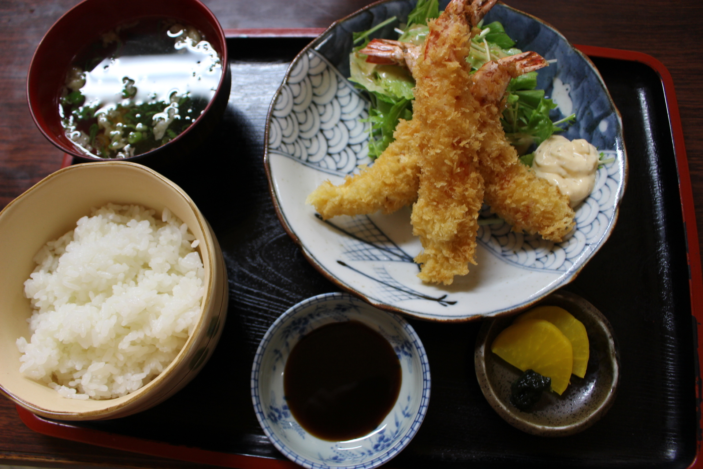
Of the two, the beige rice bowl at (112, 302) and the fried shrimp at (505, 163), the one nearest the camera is the beige rice bowl.
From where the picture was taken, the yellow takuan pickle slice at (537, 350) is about 29.0 cm away.
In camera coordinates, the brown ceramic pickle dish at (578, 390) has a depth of 29.6 cm.
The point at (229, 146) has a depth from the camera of 34.8 cm.
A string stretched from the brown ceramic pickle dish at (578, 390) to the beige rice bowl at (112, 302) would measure 28.2 cm.
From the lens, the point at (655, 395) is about 30.3 cm away.
